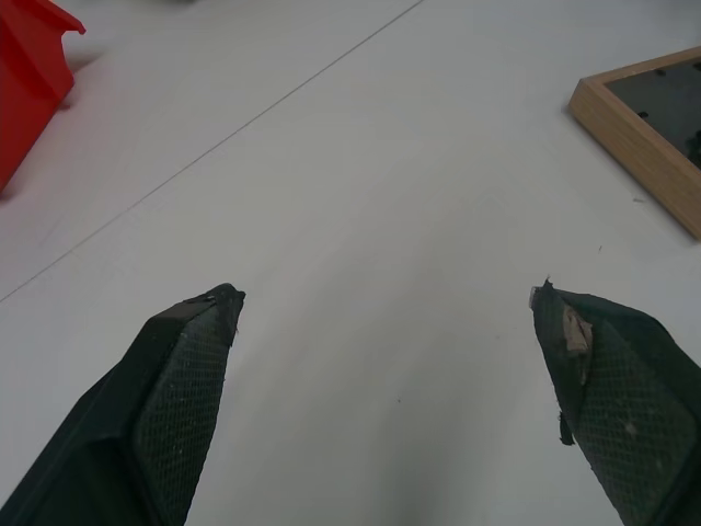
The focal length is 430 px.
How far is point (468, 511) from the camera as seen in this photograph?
0.478ft

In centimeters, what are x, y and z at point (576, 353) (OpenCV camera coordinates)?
(4.2, 1.7, 8.0)

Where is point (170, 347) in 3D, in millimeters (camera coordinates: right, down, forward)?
(-29, 13, 68)

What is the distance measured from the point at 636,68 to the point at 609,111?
4.8 cm

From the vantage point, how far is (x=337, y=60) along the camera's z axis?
0.329m

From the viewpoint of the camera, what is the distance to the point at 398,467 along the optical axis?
6.34 inches

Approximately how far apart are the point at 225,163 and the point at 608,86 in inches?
9.49

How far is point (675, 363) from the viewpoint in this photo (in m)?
0.063

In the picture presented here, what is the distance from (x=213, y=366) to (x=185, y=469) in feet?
0.067

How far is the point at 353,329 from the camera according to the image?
7.79 inches

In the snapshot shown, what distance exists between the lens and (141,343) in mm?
70

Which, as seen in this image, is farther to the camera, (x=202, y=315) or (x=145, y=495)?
(x=202, y=315)

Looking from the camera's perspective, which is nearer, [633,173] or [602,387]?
[602,387]

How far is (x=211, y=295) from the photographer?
0.307ft

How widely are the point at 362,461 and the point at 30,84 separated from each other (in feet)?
1.029

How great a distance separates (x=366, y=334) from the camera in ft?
0.641

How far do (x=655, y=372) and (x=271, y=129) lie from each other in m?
0.269

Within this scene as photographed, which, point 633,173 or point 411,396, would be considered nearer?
point 411,396

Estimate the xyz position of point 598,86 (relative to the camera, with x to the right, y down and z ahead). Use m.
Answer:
(0.150, -0.109, 0.259)

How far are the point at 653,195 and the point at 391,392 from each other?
0.620 ft

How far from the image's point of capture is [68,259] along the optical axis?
0.241 metres

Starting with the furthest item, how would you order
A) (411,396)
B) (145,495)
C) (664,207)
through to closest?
(664,207)
(411,396)
(145,495)

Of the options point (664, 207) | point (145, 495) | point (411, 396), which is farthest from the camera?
point (664, 207)
